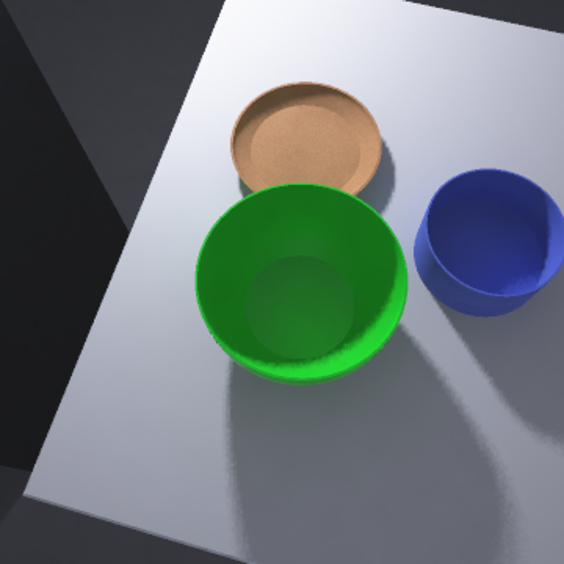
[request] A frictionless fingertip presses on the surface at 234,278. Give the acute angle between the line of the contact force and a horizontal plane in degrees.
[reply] 42
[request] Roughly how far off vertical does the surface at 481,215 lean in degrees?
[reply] 90
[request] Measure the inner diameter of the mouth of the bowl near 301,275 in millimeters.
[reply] 151
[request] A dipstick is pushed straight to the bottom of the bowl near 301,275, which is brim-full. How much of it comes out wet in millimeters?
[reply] 67
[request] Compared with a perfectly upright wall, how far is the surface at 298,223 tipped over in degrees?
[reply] 32
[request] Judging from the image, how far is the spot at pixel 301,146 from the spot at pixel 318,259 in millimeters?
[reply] 115
